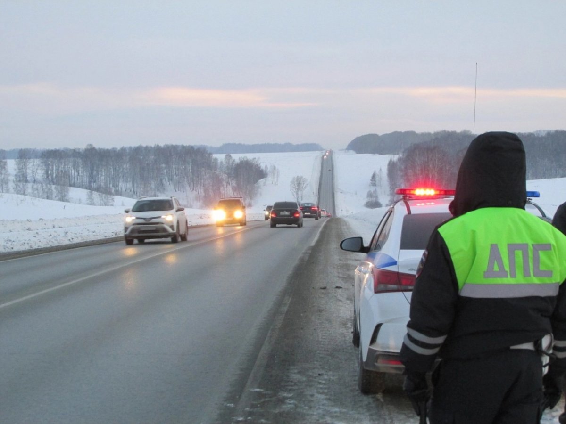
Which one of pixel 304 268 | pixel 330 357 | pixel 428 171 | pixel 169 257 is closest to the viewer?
pixel 330 357

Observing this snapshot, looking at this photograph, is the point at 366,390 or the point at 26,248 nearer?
the point at 366,390

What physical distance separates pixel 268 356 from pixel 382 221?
1.89 meters

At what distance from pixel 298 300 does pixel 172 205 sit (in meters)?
15.8

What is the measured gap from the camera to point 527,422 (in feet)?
8.77

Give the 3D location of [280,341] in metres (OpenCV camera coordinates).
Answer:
(-0.03, 1.53, 8.04)

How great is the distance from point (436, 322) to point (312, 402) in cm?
316

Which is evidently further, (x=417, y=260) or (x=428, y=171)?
(x=428, y=171)

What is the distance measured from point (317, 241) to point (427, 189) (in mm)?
20030

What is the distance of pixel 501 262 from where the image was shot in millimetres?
2734

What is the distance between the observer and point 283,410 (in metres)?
5.43

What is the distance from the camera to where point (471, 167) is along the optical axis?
289 centimetres

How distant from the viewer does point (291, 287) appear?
12875 mm

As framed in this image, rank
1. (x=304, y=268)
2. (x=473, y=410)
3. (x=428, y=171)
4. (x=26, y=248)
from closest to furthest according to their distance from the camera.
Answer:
(x=473, y=410) → (x=304, y=268) → (x=26, y=248) → (x=428, y=171)

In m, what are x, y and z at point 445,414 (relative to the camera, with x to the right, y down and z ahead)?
(0.65, 0.81, 2.74)

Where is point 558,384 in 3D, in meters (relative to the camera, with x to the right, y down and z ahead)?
(1.20, 0.75, 2.96)

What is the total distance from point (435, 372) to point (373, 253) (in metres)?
3.37

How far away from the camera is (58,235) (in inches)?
1160

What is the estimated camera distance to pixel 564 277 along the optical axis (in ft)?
9.34

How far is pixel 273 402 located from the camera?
18.5 feet

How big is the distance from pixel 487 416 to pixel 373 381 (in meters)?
3.13

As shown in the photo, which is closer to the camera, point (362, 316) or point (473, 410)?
point (473, 410)

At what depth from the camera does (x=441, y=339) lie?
108 inches
